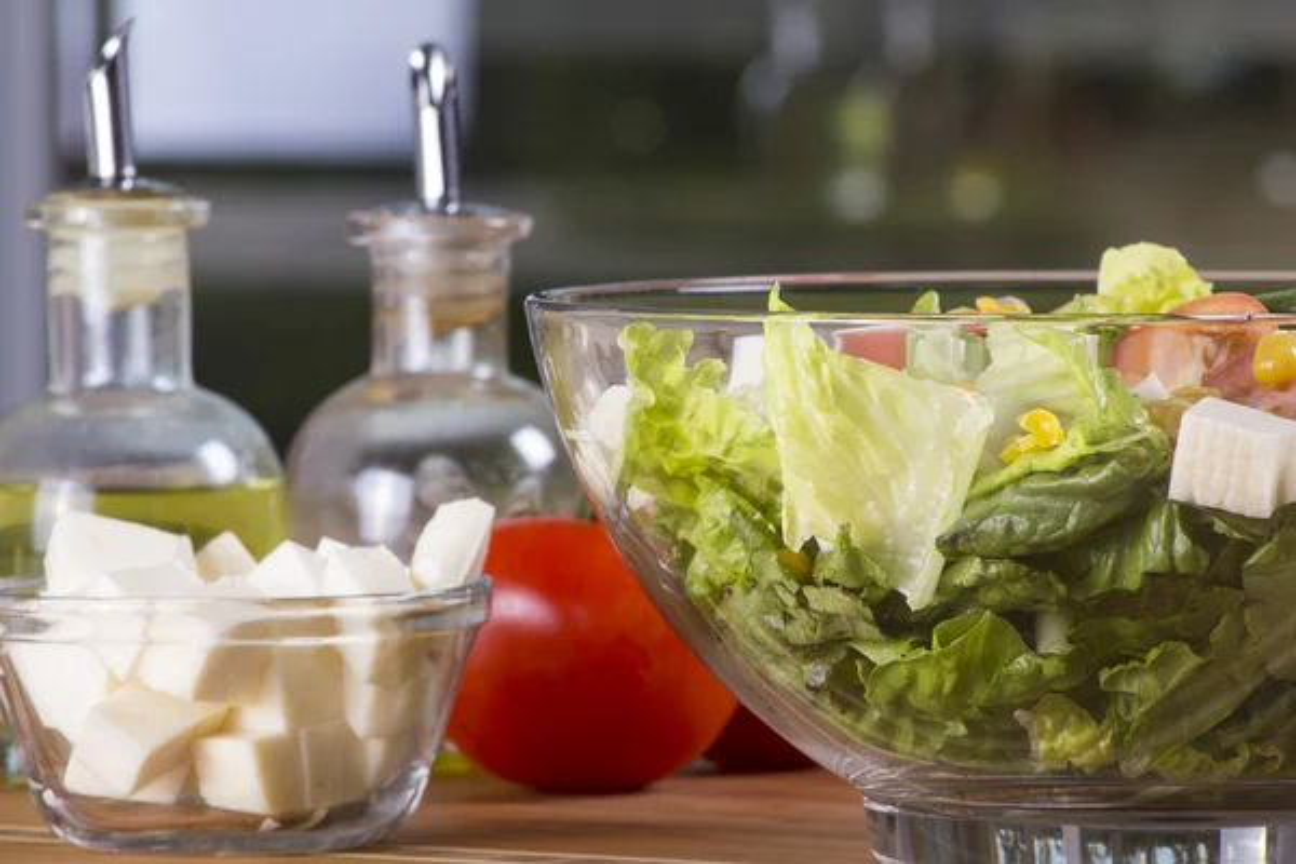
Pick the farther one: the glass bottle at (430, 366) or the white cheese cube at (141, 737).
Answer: glass bottle
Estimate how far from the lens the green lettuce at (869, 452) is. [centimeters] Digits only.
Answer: 70.3
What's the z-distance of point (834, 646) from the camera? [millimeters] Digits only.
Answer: 713
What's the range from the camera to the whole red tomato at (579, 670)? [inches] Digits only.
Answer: 35.3
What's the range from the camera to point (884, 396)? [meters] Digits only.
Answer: 0.701
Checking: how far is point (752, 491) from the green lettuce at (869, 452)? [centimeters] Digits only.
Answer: 3.2
